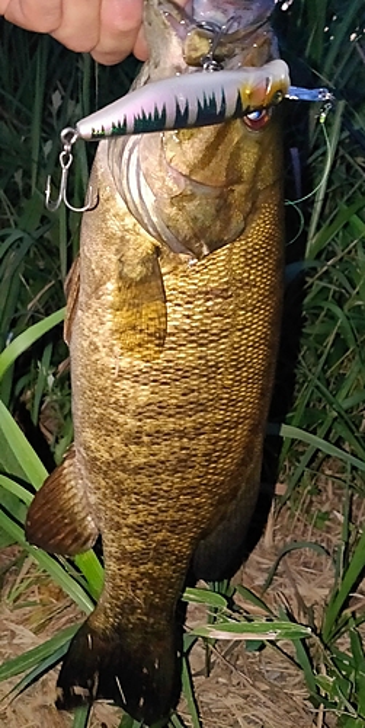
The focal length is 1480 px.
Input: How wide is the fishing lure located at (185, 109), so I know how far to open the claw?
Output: 2.4 cm.
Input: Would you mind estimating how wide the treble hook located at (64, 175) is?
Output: 2.2 cm.
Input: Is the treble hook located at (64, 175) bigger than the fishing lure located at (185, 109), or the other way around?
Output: The fishing lure.
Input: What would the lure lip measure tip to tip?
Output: 2.6 cm.
